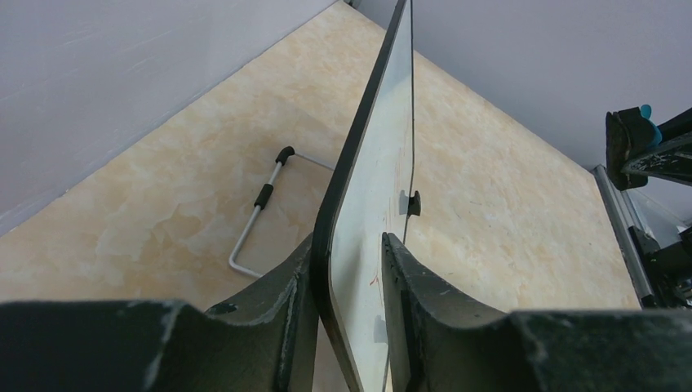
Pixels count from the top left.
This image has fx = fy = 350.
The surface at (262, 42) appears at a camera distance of 0.47 m.
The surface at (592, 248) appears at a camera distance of 0.60 m.
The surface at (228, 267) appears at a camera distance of 0.28 m.
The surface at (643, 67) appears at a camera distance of 0.72 m.
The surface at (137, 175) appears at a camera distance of 0.29 m.
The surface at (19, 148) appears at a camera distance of 0.21 m.
